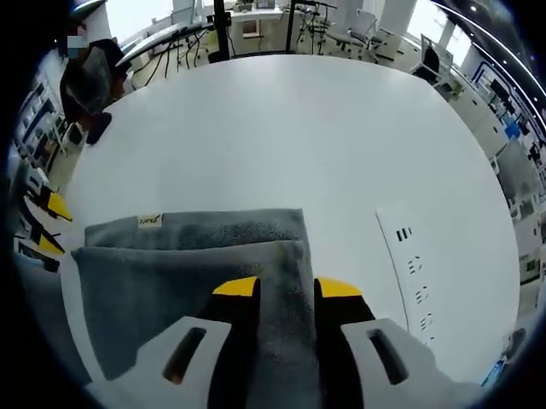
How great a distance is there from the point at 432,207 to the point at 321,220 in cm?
17.8

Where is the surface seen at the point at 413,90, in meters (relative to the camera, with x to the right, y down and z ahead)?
(0.395, -0.319, 0.350)

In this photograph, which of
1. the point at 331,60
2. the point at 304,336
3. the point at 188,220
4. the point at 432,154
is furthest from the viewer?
the point at 331,60

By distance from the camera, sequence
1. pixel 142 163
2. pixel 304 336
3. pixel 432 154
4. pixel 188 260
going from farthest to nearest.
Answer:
pixel 432 154, pixel 142 163, pixel 188 260, pixel 304 336

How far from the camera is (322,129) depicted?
23.5 cm

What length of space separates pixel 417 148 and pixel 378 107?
0.354 feet

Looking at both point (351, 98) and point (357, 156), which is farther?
point (351, 98)

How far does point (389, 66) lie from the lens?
204.9 cm

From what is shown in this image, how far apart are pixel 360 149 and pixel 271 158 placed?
122 millimetres

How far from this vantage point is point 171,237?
6.36 inches

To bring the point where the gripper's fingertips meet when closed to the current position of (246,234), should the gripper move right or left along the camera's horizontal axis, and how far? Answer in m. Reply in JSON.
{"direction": "left", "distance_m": 0.043}

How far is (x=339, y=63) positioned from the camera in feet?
1.185

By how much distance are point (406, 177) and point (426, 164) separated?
0.237 ft

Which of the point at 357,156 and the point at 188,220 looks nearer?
the point at 188,220

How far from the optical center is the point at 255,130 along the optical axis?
229mm

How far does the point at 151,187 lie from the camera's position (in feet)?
0.616

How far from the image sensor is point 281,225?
0.174m

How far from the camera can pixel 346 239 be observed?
0.171 m

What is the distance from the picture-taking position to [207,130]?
9.00 inches

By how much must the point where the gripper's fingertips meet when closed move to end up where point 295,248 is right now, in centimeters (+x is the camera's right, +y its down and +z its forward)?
(0.3, -0.8, 3.6)

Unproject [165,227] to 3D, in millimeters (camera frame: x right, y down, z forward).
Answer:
(-124, 33, 166)

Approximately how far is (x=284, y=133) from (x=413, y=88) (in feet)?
1.631

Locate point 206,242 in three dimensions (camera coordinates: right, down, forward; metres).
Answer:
(-0.071, 0.043, 0.161)

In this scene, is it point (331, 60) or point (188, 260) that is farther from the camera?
point (331, 60)

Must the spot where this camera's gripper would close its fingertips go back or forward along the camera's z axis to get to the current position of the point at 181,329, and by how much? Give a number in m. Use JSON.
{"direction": "back", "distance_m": 0.079}

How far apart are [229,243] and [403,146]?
0.286m

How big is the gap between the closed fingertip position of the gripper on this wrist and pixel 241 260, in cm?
5.4
